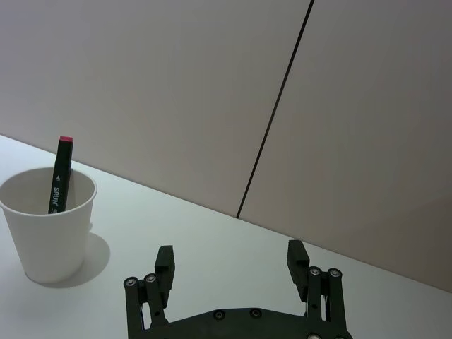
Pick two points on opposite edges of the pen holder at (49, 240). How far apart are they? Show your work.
Physical span ≈ 14.6 cm
Edges: (48, 167), (48, 282)
Apparent span = 282 - 167 = 115 px
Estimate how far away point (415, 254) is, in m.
0.53
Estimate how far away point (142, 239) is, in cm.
45.7
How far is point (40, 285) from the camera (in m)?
0.34
